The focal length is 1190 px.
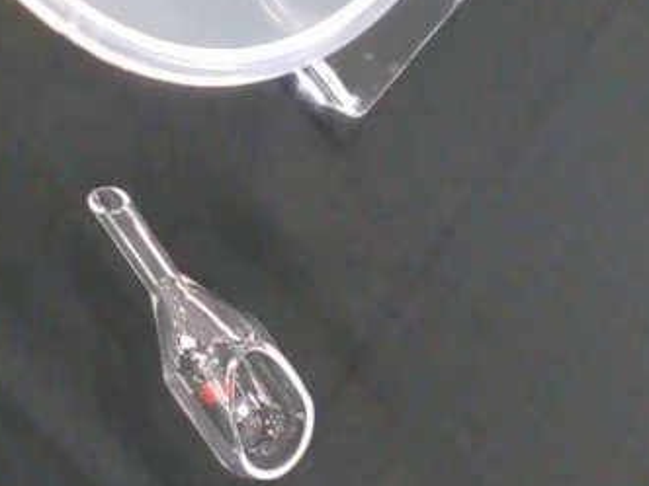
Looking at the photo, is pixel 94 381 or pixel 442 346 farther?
pixel 442 346

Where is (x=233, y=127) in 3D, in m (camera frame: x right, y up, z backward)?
(-0.031, 0.039, -0.408)

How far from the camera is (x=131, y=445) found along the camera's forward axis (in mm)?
363

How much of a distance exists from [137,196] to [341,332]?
0.090m

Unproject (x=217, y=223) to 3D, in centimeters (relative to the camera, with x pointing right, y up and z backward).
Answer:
(-3.6, 0.7, -39.7)

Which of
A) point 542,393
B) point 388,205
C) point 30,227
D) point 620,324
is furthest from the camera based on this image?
point 620,324

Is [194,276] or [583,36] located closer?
[194,276]

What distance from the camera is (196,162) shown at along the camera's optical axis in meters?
0.396

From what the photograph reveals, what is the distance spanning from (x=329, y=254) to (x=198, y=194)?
0.183 feet

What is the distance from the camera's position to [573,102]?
516 mm

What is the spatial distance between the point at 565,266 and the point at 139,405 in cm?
20.6

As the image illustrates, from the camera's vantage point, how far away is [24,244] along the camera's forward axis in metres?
0.354

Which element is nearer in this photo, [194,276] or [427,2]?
[194,276]

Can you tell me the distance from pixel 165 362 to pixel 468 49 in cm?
19.3

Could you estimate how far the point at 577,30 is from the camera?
52.6 cm

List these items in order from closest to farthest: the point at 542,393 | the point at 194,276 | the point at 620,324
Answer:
the point at 194,276, the point at 542,393, the point at 620,324

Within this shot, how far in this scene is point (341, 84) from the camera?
17.24 inches

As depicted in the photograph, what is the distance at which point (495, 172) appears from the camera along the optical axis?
480mm

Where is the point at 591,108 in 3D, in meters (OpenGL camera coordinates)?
(0.114, 0.058, -0.523)

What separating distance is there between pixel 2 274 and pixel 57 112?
0.056 m

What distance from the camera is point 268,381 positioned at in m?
0.375

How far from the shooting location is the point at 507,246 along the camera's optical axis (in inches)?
18.76
